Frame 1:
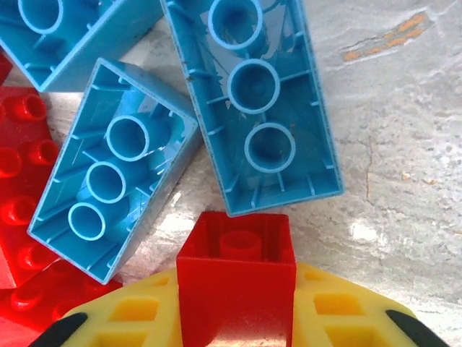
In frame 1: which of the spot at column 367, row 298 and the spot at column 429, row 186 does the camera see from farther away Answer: the spot at column 429, row 186
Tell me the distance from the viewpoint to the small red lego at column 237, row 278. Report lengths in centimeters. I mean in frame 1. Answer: ~7.0 cm
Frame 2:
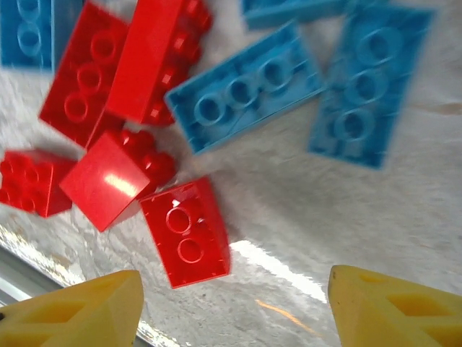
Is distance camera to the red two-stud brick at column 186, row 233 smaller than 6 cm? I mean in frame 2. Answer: no
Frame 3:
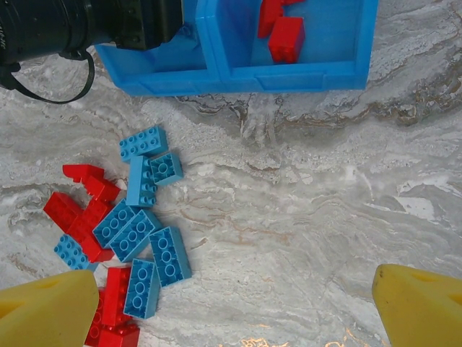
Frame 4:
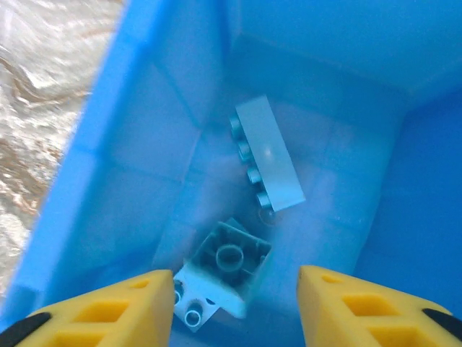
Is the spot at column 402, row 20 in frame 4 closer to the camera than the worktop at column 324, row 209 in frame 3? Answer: yes
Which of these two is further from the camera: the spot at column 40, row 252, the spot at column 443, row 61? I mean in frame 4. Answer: the spot at column 443, row 61
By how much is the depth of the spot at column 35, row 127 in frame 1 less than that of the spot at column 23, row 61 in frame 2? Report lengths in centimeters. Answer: 4.2 cm
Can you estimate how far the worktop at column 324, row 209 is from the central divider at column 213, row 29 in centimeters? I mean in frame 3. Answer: ~21.8 cm
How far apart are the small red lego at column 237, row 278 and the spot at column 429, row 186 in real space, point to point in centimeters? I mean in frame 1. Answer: ~6.9 cm
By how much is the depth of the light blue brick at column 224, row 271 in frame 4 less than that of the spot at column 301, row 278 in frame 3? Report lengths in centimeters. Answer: 14.3 cm
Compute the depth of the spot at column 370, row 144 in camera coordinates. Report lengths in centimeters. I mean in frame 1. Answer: ~8.9 cm
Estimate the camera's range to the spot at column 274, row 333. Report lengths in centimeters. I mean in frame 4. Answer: ~17.8 cm
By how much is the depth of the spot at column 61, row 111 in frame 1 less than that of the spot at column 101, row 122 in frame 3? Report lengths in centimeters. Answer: 33.5 cm
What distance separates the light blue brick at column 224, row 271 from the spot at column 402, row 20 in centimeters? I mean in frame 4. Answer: ~15.5 cm
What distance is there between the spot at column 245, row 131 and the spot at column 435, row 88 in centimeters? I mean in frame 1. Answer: ~5.7 cm
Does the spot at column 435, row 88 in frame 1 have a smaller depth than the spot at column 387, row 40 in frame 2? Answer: yes
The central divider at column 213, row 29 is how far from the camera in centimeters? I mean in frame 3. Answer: ~27.7 cm
